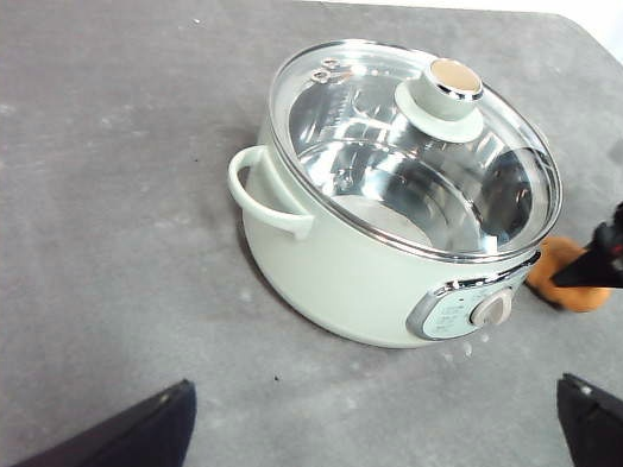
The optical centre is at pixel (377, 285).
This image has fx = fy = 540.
Could you work out the 3D offset from the gripper's fingertips to the lid? Three numbers please, in inches, along the camera axes: x right, y down, z forward. -> (1.3, -5.0, 15.4)
Please report the offset of the orange-brown potato from the fingertips as a signed x, y, z triple in inches along the camera axes x right, y down, z forward. -> (7.0, -2.3, 15.5)
